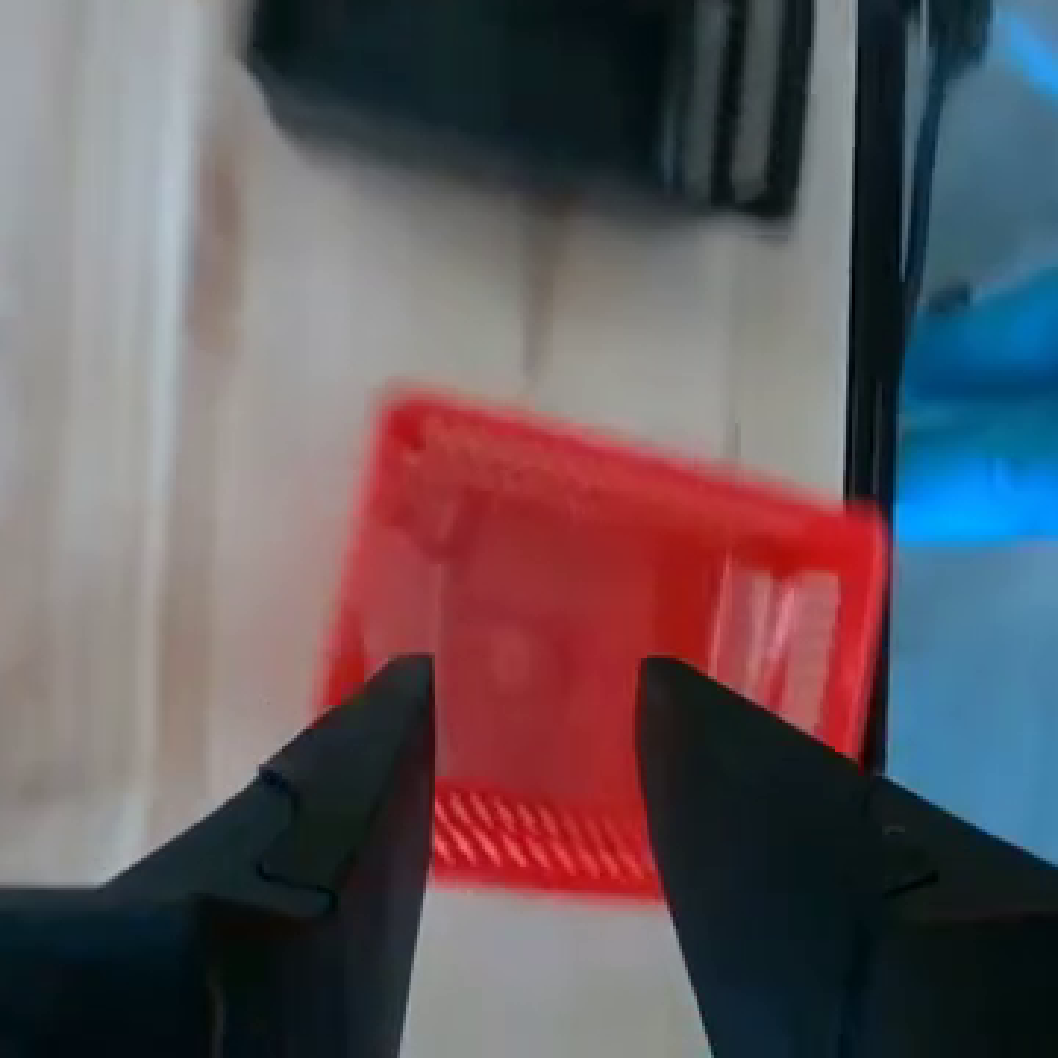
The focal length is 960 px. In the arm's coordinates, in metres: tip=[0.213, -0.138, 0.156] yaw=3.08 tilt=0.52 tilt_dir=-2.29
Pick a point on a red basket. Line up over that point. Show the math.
Red basket: at (565, 556)
Where the gripper would land: (304, 640)
Gap right in the picture ≈ 0.081 m
Gap up in the picture ≈ 0.025 m
Picture right, in the arm's axes = (cos(yaw), sin(yaw)) = (cos(3.08), sin(3.08)) = (-0.998, 0.062)
Picture up, in the arm's axes = (-sin(yaw), cos(yaw)) = (-0.062, -0.998)
Move = gap right × picture right + gap up × picture up = 0.081 × (-0.998, 0.062) + 0.025 × (-0.062, -0.998) = (-0.082, -0.020) m
Target = tip + move = (0.213, -0.138) + (-0.082, -0.020) = (0.131, -0.158) m
Distance to move = √((-0.082)² + (-0.020)²) = 0.084 m
Already lined up (within 0.02 m)? 0.084 ≥ 0.02, so no
